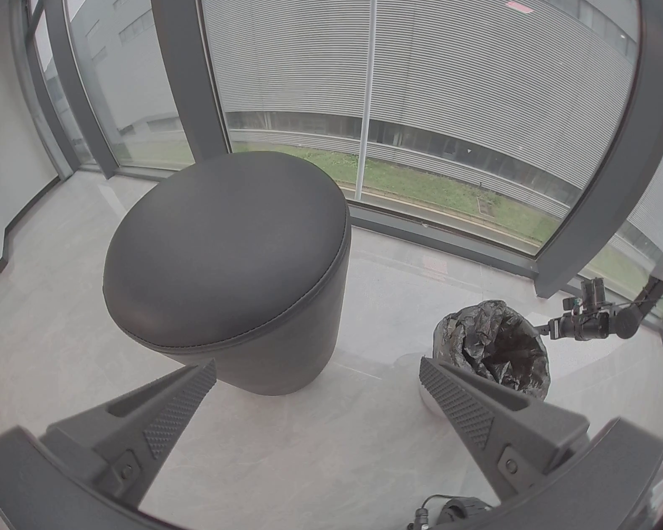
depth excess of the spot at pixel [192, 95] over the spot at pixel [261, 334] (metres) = 0.390
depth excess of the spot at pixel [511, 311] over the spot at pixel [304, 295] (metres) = 0.203
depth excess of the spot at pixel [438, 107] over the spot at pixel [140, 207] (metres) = 0.276
